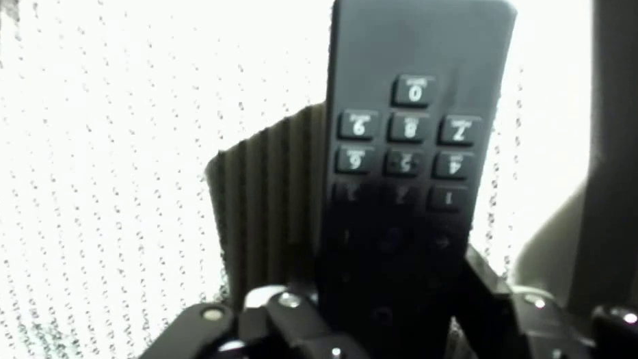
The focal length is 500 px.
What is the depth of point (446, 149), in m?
0.135
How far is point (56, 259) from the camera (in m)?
0.186
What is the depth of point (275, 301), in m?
0.125
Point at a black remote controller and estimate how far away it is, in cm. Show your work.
Position in the image: (421, 40)
Edges: (319, 156), (481, 173)
Span in pixels = sqrt((481 - 319)**2 + (173 - 156)**2) = 163 px
Actual span ~ 4.4 cm
Depth = focal length * actual span / span in pixels = 500 * 4.4 / 163 = 13.5 cm
